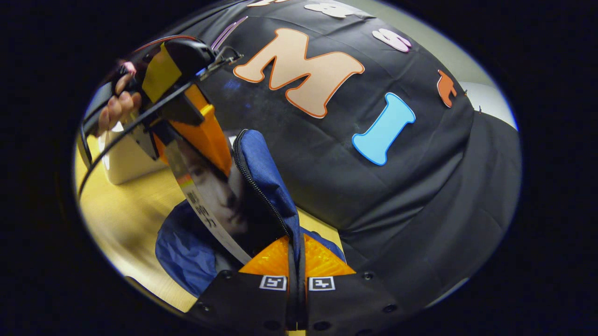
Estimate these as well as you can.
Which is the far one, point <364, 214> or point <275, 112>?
It's point <364, 214>.
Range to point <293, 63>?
That's 37.1 centimetres.
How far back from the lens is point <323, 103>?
It's roughly 43.8 centimetres from the lens.
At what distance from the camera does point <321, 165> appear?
It's 51.8 centimetres away.
